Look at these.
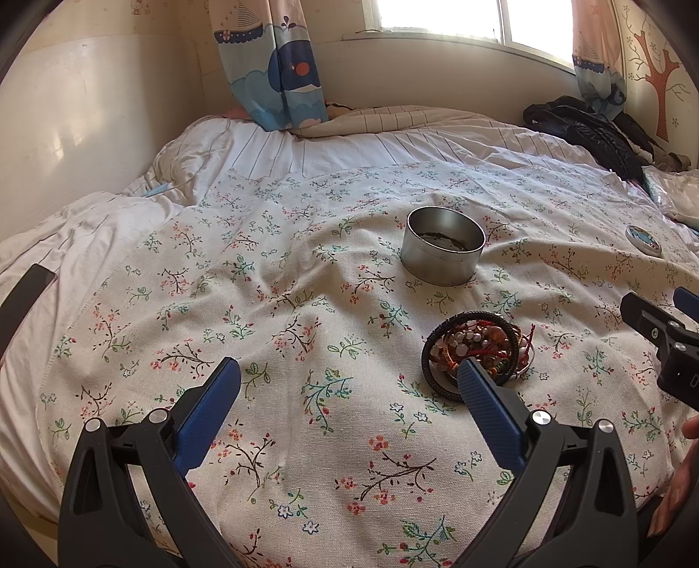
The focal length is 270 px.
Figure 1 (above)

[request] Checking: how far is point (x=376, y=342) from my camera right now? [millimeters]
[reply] 241 millimetres
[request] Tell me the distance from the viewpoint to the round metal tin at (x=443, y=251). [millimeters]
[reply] 268 millimetres
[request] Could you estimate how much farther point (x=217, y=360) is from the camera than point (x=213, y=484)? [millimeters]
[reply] 97 millimetres
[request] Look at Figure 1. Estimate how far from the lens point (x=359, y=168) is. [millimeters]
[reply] 604 millimetres
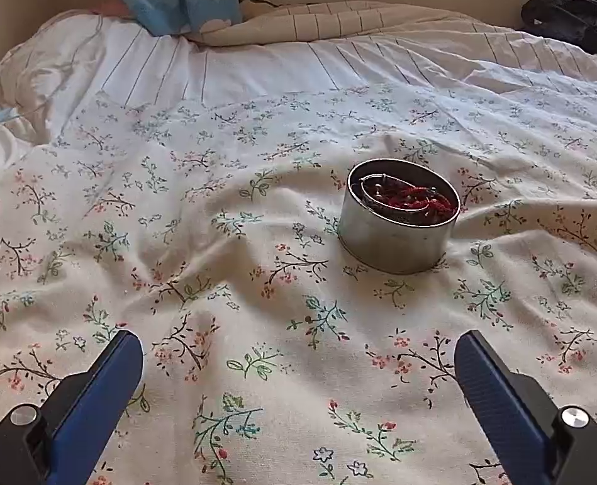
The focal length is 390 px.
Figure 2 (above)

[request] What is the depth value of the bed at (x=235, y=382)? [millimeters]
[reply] 198 millimetres
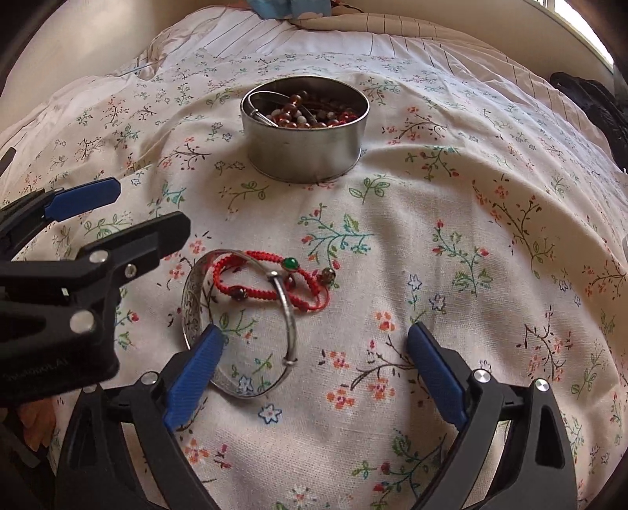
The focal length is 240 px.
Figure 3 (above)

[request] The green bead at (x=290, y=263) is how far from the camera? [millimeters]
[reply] 128 millimetres
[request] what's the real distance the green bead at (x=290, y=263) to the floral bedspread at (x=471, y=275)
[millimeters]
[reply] 101 millimetres
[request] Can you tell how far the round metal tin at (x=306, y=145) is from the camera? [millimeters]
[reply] 142 millimetres
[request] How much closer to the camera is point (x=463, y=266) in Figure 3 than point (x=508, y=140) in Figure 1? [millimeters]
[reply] 551 millimetres
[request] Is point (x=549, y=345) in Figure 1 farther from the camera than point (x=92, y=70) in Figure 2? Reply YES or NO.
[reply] NO
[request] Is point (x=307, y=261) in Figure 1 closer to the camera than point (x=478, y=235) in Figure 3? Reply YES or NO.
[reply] NO
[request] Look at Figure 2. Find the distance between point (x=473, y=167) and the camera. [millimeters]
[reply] 367 millimetres
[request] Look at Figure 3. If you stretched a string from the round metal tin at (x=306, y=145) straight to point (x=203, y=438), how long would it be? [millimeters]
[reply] 167 millimetres
